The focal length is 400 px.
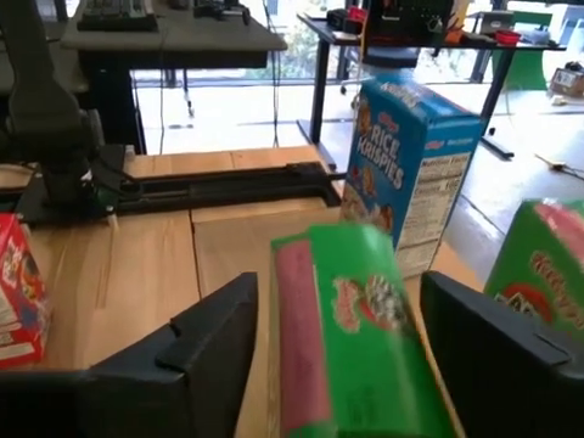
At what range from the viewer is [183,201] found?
59.0 cm

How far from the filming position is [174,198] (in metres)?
0.59

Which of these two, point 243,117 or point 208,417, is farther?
point 243,117

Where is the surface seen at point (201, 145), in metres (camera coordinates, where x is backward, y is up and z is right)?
(-2.653, 0.490, -0.601)

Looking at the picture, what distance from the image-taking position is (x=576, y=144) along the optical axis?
3099 mm

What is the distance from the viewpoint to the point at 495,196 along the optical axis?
7.850 ft

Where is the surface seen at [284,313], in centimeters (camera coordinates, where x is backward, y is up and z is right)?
(-9.6, -2.3, -0.2)

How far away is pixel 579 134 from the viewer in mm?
3272

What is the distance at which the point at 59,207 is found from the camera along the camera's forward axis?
53.9cm

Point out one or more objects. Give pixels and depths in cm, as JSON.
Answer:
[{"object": "blue box", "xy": [411, 164], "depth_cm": 22.7}]

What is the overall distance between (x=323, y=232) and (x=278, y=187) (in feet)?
1.72

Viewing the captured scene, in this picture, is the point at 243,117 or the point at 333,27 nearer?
the point at 333,27

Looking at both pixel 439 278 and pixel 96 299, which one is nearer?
pixel 439 278

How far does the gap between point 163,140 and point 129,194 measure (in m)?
2.25

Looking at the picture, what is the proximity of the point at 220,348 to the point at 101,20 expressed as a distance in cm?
95.5

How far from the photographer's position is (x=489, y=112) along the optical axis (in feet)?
10.02

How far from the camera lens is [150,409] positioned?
0.167ft

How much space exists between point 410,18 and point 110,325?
7.013 feet
